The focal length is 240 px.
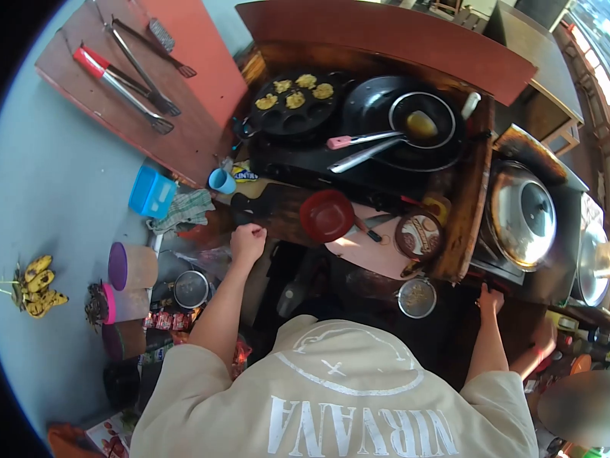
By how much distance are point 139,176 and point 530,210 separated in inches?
42.60

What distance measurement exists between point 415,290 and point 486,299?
0.225m

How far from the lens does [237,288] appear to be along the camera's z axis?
1.568ft

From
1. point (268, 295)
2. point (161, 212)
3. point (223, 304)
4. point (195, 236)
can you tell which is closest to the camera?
point (223, 304)

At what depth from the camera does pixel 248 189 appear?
31.46 inches

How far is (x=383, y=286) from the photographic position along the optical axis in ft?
2.612

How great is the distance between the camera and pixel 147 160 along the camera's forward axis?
577 mm

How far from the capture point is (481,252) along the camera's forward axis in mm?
576

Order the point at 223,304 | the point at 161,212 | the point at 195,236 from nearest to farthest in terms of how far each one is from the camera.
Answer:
the point at 223,304 → the point at 161,212 → the point at 195,236

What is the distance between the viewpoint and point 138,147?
450 millimetres

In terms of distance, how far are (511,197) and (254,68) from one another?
949 mm

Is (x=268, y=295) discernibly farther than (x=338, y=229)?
Yes

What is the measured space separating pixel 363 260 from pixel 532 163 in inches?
24.66

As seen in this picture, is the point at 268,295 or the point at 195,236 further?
the point at 268,295

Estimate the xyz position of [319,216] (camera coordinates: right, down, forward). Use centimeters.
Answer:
(4.3, -3.7, 71.3)

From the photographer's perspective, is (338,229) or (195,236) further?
(195,236)

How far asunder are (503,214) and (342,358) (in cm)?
53.7

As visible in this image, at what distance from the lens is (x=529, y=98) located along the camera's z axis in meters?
0.941

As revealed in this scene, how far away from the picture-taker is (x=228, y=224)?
1.049 m

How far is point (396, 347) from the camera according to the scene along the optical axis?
366 mm

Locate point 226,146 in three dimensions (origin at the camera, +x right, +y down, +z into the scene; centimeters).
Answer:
(-29.1, -29.6, 78.5)

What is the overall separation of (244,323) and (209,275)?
48.1 cm

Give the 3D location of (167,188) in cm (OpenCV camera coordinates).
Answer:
(-42.2, -12.3, 61.8)
